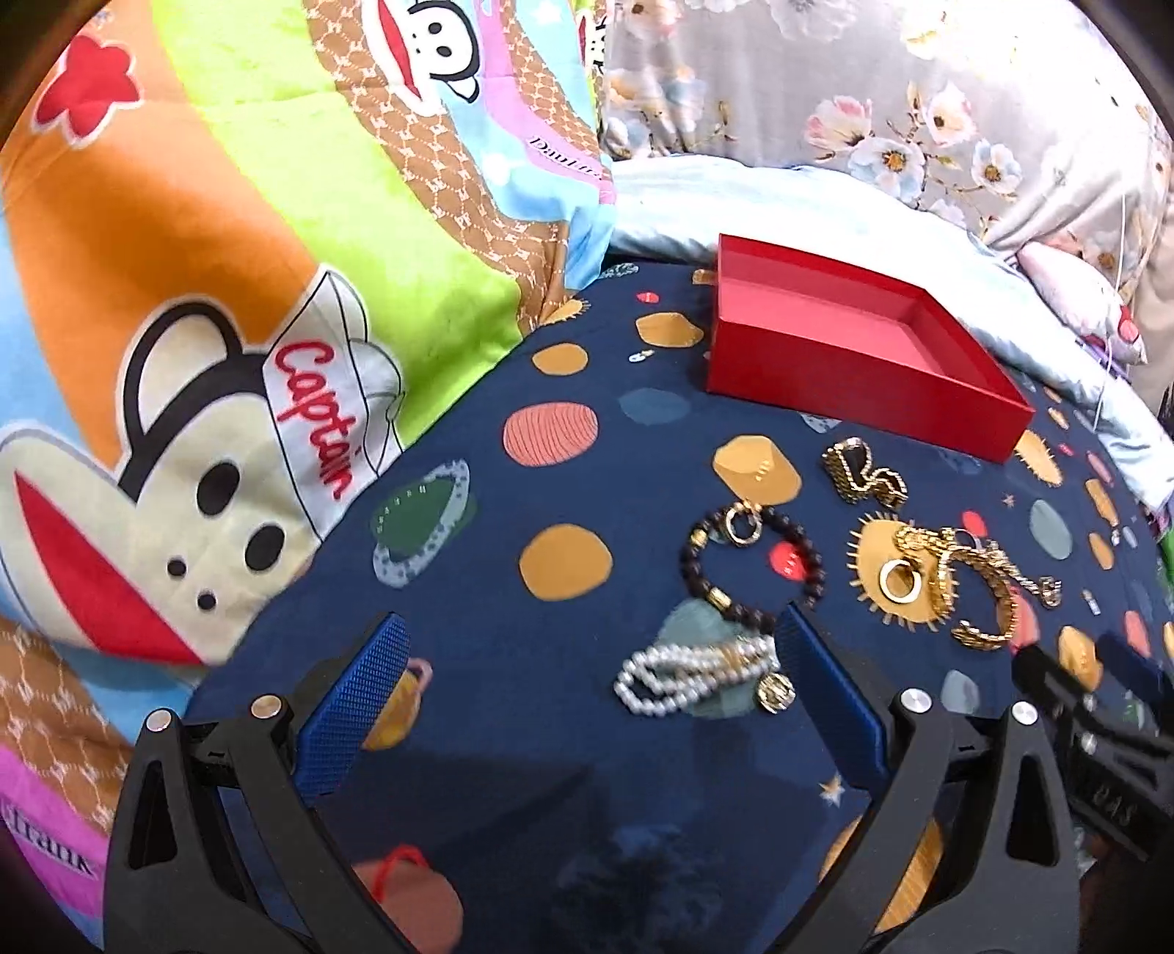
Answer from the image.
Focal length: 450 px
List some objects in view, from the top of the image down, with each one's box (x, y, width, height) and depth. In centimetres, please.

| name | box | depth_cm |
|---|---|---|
| light blue fabric | [437, 0, 176, 291] | 39.2 |
| red box | [707, 235, 327, 228] | 33.9 |
| gold chain bracelet | [821, 437, 87, 74] | 20.6 |
| white pearl bracelet | [613, 636, 168, 82] | 14.1 |

